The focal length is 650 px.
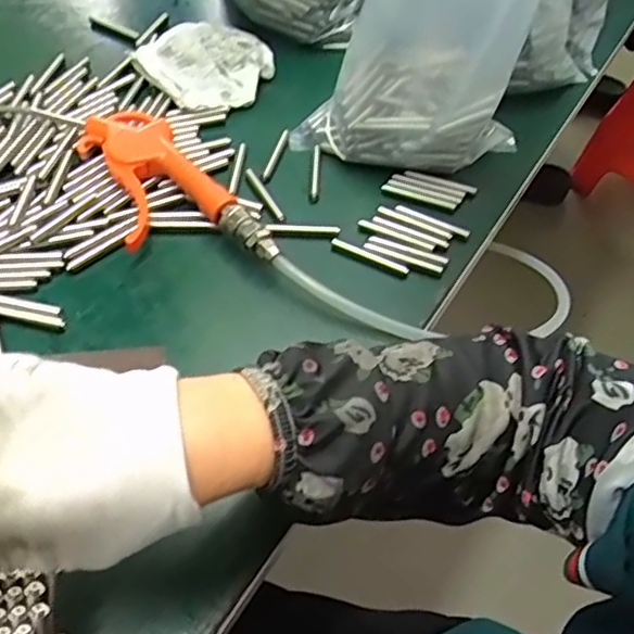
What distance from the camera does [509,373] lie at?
302 millimetres

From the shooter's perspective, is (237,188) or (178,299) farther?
(237,188)

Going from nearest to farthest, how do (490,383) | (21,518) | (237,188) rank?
(21,518) → (490,383) → (237,188)

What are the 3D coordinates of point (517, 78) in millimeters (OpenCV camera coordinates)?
(180, -214, 587)

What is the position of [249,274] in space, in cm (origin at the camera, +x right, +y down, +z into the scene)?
(-4.7, -3.0, 45.7)

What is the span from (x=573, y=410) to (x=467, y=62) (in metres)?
0.275

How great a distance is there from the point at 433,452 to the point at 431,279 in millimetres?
196

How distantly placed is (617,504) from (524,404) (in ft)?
0.179

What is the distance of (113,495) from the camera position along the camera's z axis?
0.761 ft

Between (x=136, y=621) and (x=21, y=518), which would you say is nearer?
(x=21, y=518)

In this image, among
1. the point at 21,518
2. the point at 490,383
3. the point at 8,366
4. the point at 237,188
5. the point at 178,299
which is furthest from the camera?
the point at 237,188

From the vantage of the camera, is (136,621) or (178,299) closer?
(136,621)

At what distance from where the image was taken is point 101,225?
46.5cm

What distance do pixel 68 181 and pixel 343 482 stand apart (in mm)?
339

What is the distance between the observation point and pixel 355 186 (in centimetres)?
51.4

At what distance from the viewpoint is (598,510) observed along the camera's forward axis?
0.274m

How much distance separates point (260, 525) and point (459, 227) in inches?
10.49

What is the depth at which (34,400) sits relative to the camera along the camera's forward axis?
9.73 inches

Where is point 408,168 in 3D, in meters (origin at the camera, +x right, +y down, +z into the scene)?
(0.073, -0.117, 0.517)

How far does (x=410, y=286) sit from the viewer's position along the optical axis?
46.3 cm

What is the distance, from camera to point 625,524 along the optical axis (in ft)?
0.845

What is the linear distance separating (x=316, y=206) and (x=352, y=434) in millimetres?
267

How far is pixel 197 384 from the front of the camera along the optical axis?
0.275m
